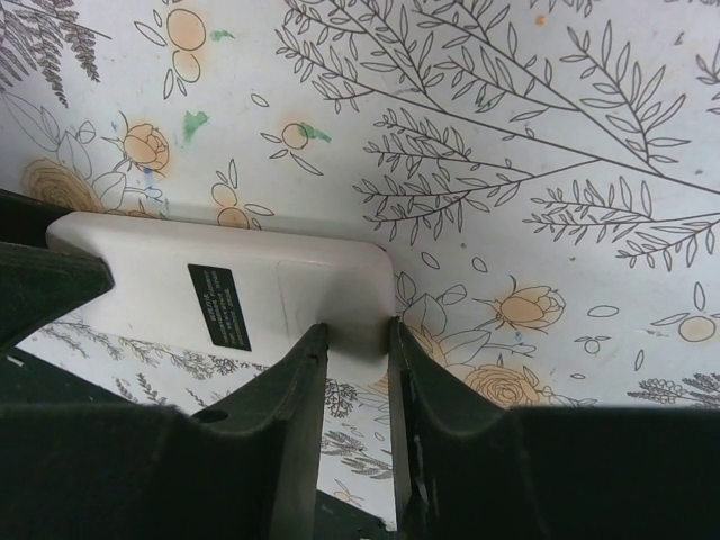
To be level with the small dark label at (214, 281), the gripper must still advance 1.4 centimeters.
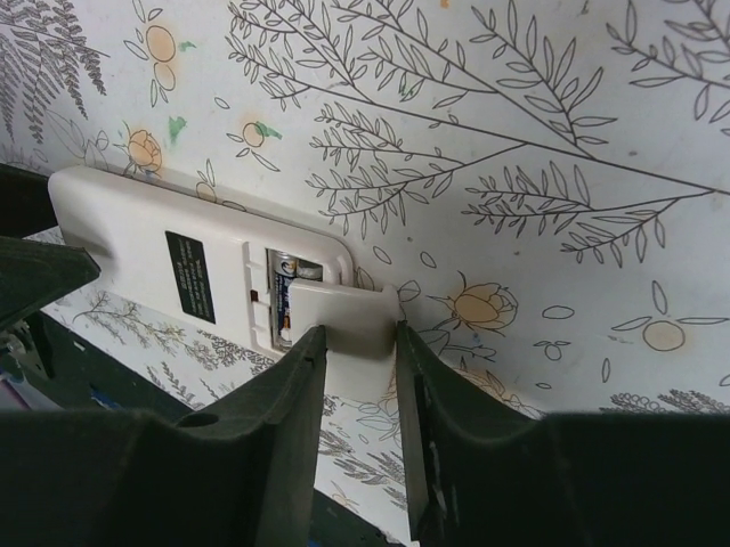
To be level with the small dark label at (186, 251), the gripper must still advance 2.9 centimeters.
